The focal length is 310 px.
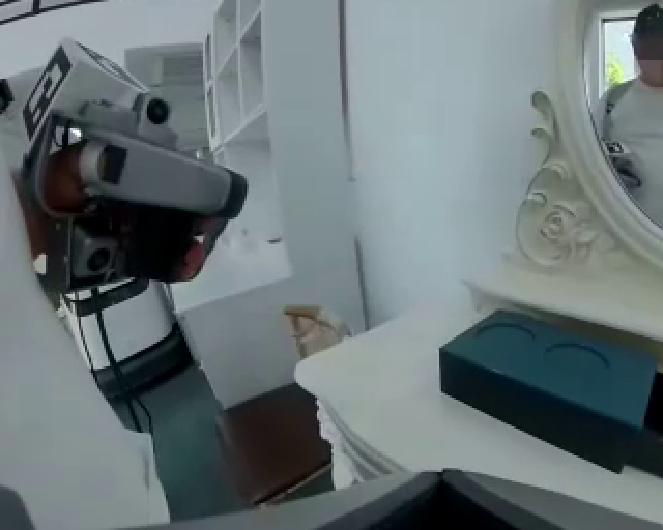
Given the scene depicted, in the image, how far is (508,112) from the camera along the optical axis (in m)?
0.55

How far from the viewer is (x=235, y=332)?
3.470 feet

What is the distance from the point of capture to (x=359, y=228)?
1.19 metres

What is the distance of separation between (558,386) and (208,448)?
1667mm

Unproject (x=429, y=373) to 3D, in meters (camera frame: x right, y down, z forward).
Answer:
(0.145, 0.166, 0.445)

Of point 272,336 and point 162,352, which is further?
point 162,352

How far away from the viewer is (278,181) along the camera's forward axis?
105.2 centimetres

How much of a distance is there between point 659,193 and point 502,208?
1.065ft

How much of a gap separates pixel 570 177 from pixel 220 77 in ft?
5.27

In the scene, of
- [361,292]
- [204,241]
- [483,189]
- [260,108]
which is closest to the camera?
[204,241]

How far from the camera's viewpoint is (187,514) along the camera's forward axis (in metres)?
1.09

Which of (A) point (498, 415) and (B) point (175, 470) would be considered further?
(B) point (175, 470)

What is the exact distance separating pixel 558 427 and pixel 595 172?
0.41 m

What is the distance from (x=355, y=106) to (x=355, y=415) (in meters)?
0.99

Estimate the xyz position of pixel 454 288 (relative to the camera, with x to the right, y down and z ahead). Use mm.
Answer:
(327, 58, 802)

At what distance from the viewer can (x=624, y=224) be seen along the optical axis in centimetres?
35.3

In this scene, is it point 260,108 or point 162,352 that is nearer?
point 260,108

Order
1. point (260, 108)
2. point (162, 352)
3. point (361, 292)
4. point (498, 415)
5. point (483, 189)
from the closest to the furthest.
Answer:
point (498, 415)
point (483, 189)
point (260, 108)
point (361, 292)
point (162, 352)

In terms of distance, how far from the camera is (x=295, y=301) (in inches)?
44.77

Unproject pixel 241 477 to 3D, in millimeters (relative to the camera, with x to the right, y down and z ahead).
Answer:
(-279, 546, 759)

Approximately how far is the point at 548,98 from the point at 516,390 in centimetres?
49.4

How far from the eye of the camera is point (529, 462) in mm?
246

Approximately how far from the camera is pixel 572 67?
15.33 inches
